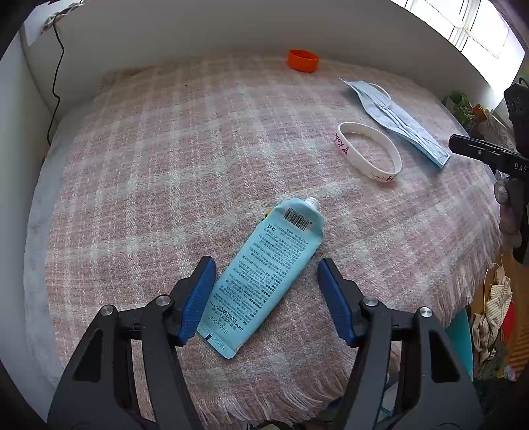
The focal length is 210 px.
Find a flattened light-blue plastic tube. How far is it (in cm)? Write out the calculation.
Position in the image: (268, 269)
Opposite edges: (237, 254), (287, 291)
Apparent span = √((287 - 237)² + (291 - 254)²) = 62 px
Real span ≈ 3.4 cm
Distance from the camera = focal length · real span / apparent span = 210 · 3.4 / 62 = 11.5 cm
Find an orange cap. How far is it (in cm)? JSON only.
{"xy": [303, 60], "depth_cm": 21.5}
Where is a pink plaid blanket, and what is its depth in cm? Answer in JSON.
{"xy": [165, 165], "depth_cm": 15.1}
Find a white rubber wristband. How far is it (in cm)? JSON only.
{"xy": [367, 153], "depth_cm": 16.9}
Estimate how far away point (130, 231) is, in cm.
12.6
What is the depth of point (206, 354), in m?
0.10
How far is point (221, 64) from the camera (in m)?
0.23
